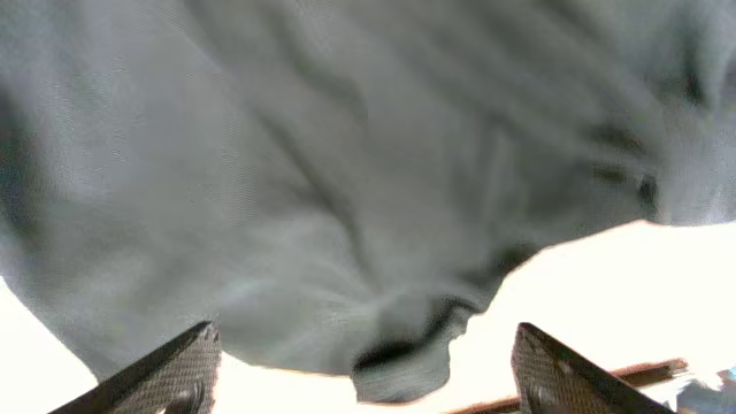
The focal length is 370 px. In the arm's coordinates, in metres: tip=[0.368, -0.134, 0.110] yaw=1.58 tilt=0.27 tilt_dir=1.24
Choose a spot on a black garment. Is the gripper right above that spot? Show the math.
Black garment: pixel (294, 165)
Going straight down, the gripper lands at: (308, 154)
Gap right in the picture ≈ -0.007 m
Gap up in the picture ≈ -0.005 m
Picture right, in the arm's axes = (cos(yaw), sin(yaw)) = (cos(1.58), sin(1.58)) = (-0.009, 1.000)
Picture up, in the arm's axes = (-sin(yaw), cos(yaw)) = (-1.000, -0.009)
Move = gap right · picture right + gap up · picture up = -0.007 · (-0.009, 1.000) + (-0.005) · (-1.000, -0.009) = (0.005, -0.007) m
Target = tip + move = (0.368, -0.134) + (0.005, -0.007) = (0.373, -0.141) m
Length of the move = √(0.005² + (-0.007)²) = 0.009 m
Lined up (within 0.02 m)? 0.009 < 0.02, so yes
